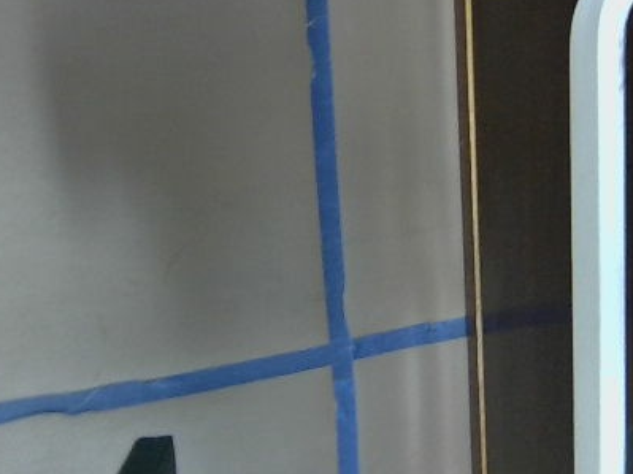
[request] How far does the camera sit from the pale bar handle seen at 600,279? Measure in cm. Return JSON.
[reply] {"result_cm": 18.3}
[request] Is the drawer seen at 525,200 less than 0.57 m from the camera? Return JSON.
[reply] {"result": true}
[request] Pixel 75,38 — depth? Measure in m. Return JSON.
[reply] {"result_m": 0.284}
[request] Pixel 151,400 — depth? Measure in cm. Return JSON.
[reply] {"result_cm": 31.8}
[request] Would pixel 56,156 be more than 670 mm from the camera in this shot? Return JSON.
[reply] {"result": false}
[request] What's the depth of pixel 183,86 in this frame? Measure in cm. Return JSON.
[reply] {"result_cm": 29.9}
